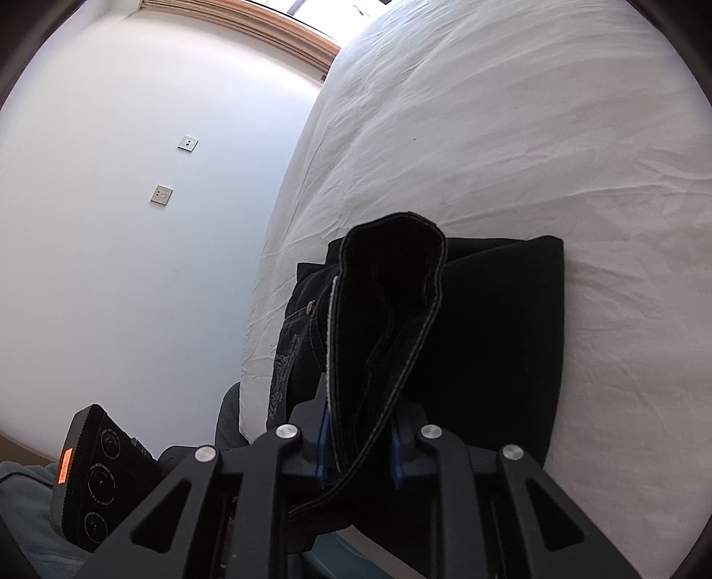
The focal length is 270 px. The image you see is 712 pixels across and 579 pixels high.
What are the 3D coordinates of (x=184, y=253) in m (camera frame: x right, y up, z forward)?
(-0.802, 0.247, 1.089)

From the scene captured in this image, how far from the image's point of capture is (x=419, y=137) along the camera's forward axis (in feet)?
0.818

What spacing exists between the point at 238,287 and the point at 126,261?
59.3cm

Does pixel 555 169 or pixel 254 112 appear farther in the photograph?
pixel 254 112

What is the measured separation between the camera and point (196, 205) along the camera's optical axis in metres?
1.117

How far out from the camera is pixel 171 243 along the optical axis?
1050mm

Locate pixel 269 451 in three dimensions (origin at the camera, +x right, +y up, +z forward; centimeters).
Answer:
(-2.5, -4.3, 6.9)

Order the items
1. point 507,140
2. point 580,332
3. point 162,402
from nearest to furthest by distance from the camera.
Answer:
point 580,332
point 507,140
point 162,402

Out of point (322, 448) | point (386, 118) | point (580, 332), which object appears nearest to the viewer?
point (322, 448)

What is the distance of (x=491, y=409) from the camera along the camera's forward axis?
127 mm

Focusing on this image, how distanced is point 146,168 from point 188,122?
36.2 cm

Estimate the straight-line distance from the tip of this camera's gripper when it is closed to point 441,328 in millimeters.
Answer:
61

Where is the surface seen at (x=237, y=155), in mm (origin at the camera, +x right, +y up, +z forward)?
(-648, 828, 1240)

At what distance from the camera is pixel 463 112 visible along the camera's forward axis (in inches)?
8.16

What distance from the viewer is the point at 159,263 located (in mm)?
1015

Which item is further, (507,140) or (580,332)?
(507,140)

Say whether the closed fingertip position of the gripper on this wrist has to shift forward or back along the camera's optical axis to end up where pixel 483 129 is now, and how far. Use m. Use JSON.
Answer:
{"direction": "forward", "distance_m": 0.056}

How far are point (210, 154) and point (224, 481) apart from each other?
1.563 metres

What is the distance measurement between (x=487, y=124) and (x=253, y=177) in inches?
55.75

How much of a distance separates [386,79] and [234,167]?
1.178 meters

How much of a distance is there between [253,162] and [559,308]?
1.583m

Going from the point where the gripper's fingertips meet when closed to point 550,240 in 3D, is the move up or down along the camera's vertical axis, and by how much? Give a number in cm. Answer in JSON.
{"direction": "up", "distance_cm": 7.3}

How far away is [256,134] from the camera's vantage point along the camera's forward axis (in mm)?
1307

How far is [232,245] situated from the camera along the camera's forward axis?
1.232 metres

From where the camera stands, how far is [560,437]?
0.103 m

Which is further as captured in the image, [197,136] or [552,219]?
[197,136]

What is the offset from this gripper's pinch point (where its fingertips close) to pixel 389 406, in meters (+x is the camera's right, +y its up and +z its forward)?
(0.011, 0.000, -0.036)
